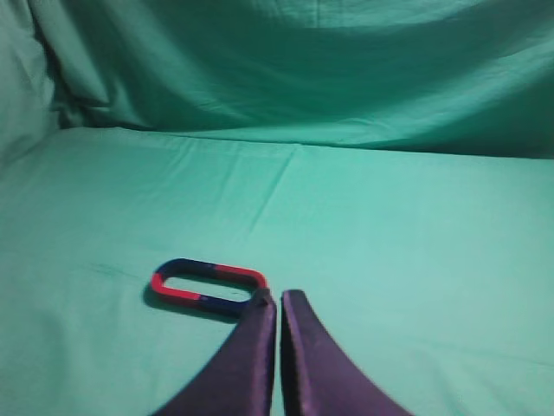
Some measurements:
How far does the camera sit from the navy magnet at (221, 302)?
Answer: ~51.7 cm
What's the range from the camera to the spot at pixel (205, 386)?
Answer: ~7.0 cm
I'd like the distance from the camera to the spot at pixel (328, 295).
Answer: ~52.7 cm
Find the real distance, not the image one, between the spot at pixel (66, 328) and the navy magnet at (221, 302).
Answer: ~19.5 cm
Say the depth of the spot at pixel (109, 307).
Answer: ~54.9 cm
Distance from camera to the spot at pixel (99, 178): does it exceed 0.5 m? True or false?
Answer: True
